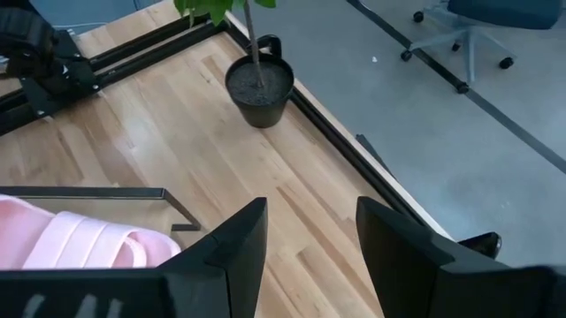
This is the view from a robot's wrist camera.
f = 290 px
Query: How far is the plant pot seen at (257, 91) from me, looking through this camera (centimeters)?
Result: ~50.7 cm
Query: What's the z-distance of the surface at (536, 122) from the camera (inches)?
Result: ~66.4 in
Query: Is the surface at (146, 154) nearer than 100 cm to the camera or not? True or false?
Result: True
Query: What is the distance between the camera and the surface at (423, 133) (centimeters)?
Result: ~163.4 cm
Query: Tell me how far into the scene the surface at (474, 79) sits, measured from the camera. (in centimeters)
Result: ~175.1 cm
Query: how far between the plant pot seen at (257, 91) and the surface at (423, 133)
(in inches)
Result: ~55.0 in
